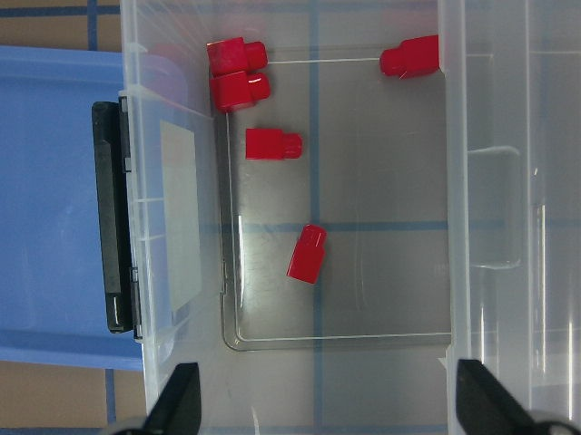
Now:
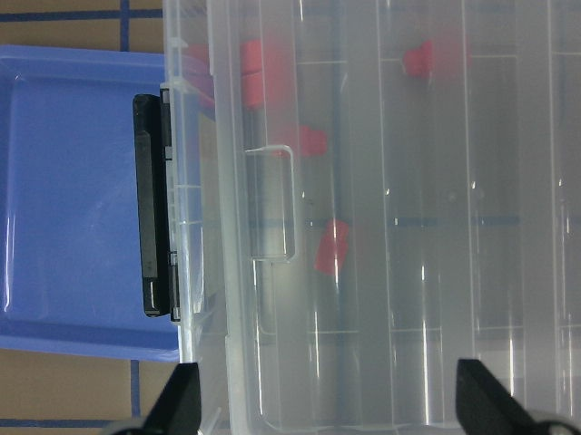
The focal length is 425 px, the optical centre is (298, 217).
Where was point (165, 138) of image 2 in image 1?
[124, 148]
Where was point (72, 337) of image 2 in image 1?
[44, 346]
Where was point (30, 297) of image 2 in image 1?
[1, 305]
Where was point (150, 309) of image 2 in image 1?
[114, 325]
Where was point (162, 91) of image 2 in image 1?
[120, 98]
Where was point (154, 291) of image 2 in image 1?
[118, 307]
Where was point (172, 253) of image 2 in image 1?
[134, 269]
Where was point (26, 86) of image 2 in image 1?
out of view
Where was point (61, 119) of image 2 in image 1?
[27, 121]
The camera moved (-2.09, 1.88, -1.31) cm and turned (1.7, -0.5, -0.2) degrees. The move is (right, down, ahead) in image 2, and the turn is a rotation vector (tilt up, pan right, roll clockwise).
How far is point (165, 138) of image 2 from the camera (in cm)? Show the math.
In image 1: (124, 148)
Lens distortion: small
Corrected for the turn = (124, 148) rotated by (-1.7, 0.5, 0.2) degrees = (129, 161)
Disparity in x = 129 - 165 = -36 px
Pixels from centre = 129 - 298 = -169 px
Depth = (focal length · move right - pixels from centre · move ahead) / disparity = (425 · (-2.09) - (-169) · (-1.31)) / (-36) = (-888.25 - 221.39) / (-36) = -1109.64 / (-36) = 30.8 cm
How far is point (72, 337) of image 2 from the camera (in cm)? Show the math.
In image 1: (44, 346)
Lens distortion: small
Corrected for the turn = (44, 346) rotated by (-1.7, 0.5, 0.2) degrees = (46, 358)
Disparity in x = 46 - 72 = -26 px
Pixels from centre = 46 - 298 = -252 px
Depth = (focal length · move right - pixels from centre · move ahead) / disparity = (425 · (-2.09) - (-252) · (-1.31)) / (-26) = (-888.25 - 330.12) / (-26) = -1218.37 / (-26) = 46.9 cm
